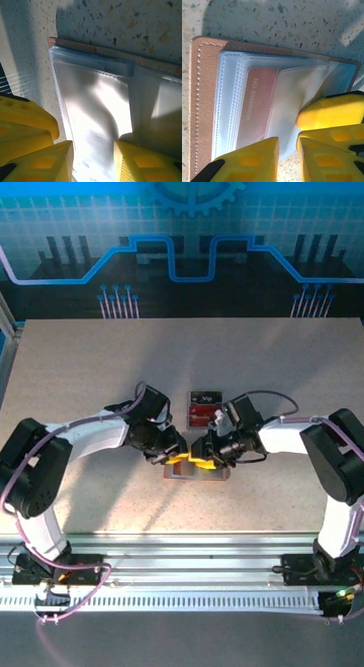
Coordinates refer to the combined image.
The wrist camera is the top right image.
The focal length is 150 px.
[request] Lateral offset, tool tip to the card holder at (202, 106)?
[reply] 5.0 cm to the left
